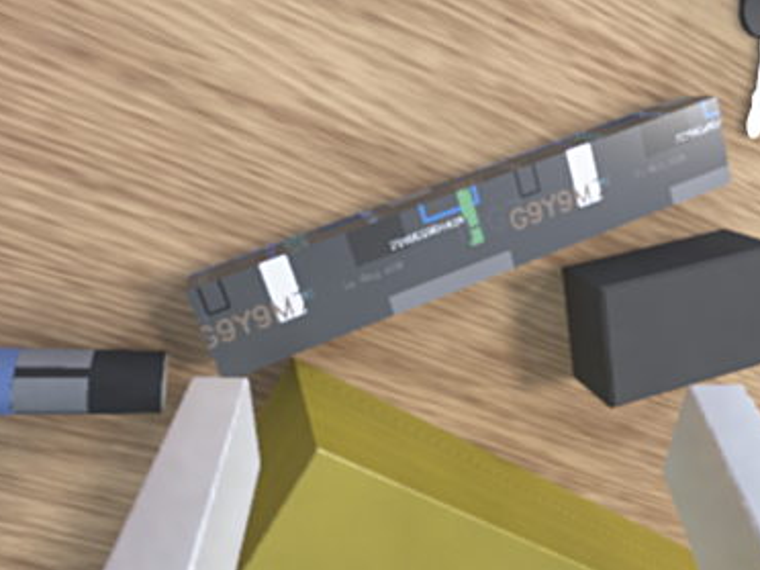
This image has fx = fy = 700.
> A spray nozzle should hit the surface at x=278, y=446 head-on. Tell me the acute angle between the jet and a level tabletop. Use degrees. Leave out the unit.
0
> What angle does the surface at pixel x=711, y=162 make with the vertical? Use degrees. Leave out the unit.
90
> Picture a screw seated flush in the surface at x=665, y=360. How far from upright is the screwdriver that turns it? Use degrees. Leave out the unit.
0
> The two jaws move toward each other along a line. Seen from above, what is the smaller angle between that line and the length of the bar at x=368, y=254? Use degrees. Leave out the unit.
18
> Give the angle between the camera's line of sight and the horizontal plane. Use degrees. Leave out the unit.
70
